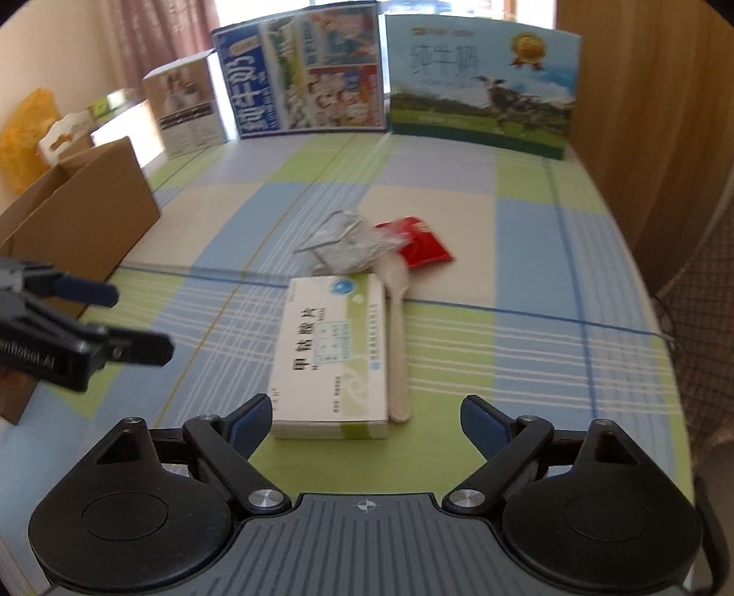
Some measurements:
Q1. Tell me the distance between the camera and the white box at pixel 327,389.
A1. 8 in

Q2. Is the width of the white box at pixel 327,389 above 6 in?
A2. No

Q3. From where this photo was taken, how far away is the red tag?
A3. 11 in

